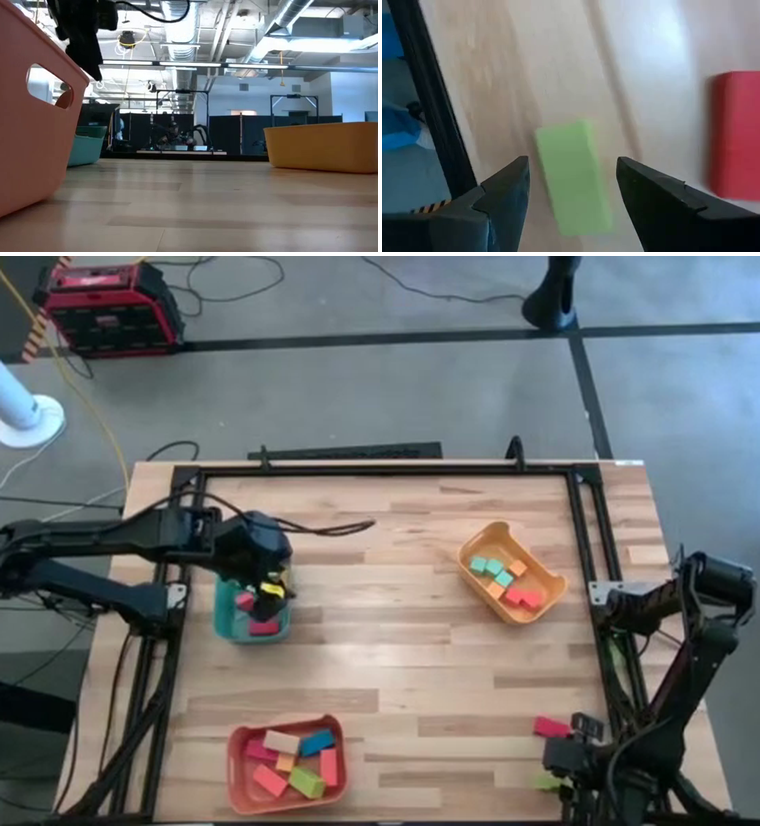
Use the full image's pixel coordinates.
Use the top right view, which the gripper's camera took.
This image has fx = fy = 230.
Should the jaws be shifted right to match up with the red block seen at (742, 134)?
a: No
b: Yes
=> b
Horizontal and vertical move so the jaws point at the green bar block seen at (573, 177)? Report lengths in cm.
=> left: 0.2cm, down: 1.4cm
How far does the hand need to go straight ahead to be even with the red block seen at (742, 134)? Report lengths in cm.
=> 0.6cm
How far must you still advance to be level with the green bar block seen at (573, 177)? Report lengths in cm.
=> 1.2cm
